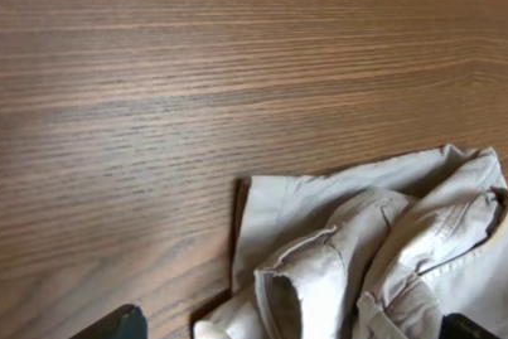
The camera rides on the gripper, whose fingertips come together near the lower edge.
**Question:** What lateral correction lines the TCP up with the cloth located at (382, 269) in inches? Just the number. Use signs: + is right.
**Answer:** +2.5

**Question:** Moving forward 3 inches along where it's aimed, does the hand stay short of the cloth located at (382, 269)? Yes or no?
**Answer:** Yes.

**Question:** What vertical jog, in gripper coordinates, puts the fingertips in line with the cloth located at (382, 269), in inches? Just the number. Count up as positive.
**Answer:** -4.4

